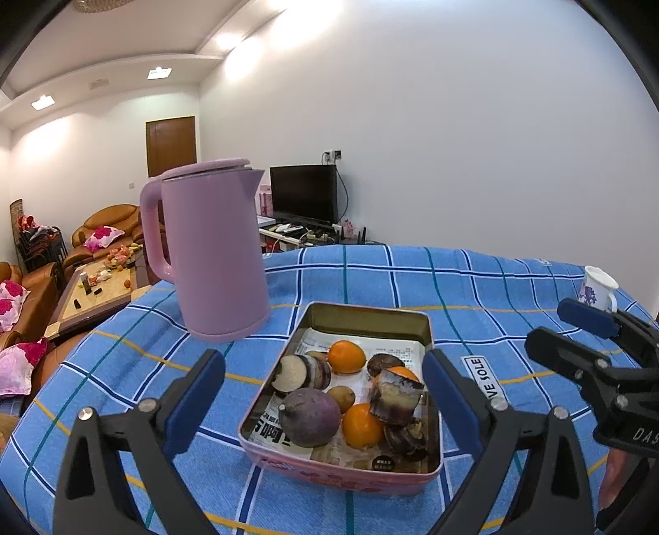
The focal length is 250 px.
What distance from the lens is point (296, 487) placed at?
148 mm

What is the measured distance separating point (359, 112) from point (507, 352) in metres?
1.75

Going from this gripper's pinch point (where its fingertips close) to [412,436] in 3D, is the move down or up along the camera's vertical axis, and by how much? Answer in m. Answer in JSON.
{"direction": "down", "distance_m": 0.082}

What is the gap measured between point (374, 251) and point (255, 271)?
0.22m

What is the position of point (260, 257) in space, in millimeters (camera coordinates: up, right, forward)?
(33, -86, 334)

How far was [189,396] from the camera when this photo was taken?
0.07m

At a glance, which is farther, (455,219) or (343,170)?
(343,170)

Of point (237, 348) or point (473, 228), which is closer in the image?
point (237, 348)

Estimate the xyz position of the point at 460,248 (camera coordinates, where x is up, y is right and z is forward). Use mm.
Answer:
(199, 820, 1333)

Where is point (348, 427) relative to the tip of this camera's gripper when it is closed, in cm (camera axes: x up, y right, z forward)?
(-8.5, 2.1, 5.1)

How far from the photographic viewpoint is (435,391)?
3.64 inches

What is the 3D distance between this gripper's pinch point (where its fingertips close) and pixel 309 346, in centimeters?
17.7

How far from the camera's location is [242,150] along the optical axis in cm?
256.5

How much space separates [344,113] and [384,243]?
1.01 meters

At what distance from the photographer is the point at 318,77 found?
5.068ft

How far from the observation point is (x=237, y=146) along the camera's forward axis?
2615mm

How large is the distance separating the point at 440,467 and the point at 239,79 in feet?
11.49

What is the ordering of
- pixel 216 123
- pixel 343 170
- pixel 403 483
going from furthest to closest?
pixel 216 123 → pixel 343 170 → pixel 403 483

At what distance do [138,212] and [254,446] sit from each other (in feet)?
12.78

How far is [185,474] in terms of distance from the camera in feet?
0.47

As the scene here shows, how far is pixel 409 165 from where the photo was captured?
1383 mm

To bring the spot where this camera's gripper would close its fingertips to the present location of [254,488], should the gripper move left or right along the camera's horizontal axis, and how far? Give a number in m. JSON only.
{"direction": "left", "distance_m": 0.054}

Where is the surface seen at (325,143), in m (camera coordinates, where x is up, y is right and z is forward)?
(1.086, 0.016, 1.764)

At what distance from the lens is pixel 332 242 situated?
167.6cm

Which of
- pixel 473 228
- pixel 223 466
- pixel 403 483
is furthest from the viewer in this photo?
pixel 473 228

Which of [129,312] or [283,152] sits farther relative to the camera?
[283,152]

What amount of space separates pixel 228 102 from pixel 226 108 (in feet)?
0.31
